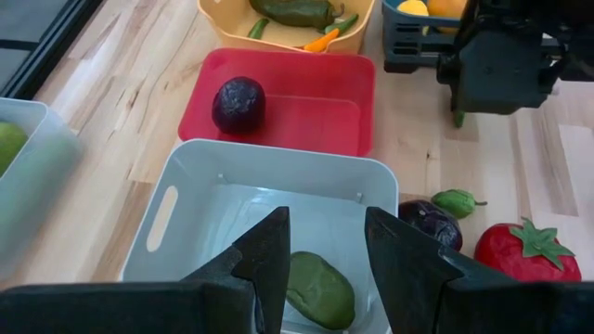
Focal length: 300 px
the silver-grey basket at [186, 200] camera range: 28.6 cm
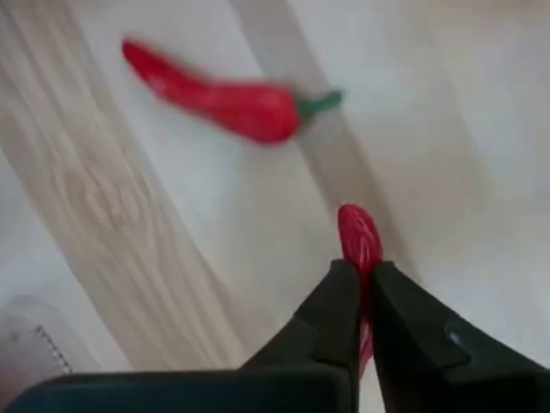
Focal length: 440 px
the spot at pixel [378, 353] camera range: 8.9 cm
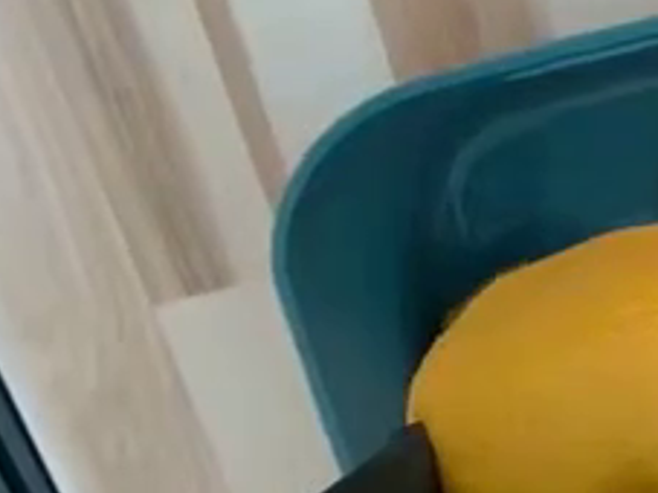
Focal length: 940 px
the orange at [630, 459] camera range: 8.4 cm
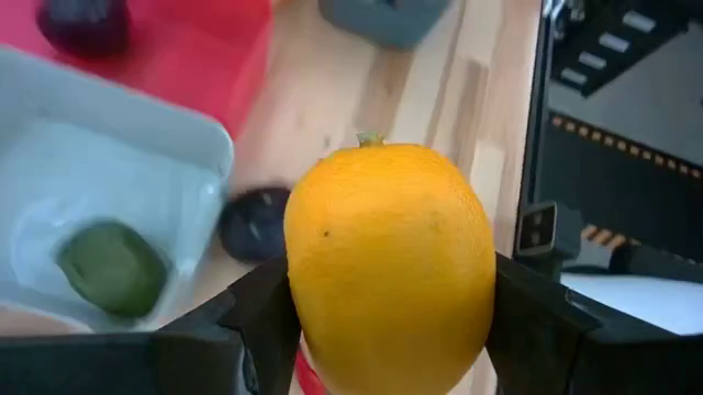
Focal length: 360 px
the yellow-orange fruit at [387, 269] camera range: 7.4 cm
